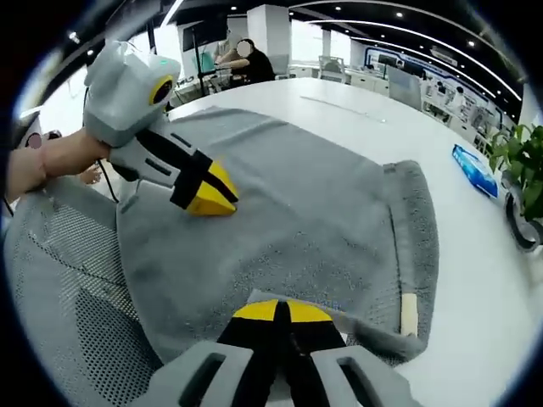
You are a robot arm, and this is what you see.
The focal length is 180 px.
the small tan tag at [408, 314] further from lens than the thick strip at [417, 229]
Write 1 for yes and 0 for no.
0
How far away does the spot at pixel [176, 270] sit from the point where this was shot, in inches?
5.3
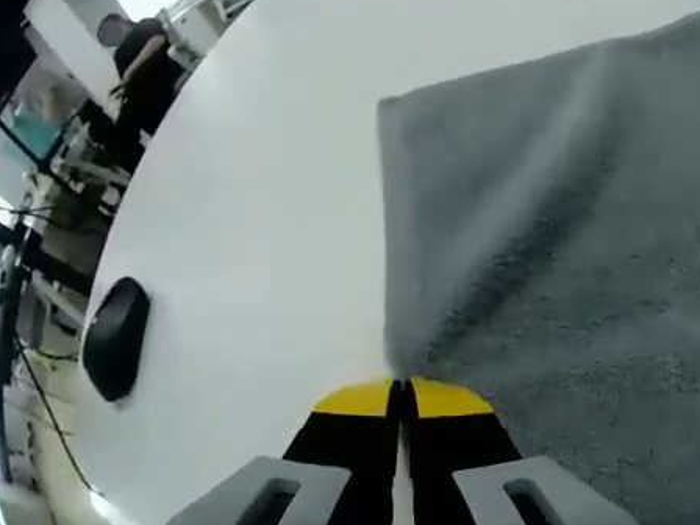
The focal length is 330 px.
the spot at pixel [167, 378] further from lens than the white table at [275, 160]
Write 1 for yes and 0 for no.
0
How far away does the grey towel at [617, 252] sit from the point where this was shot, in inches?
4.1
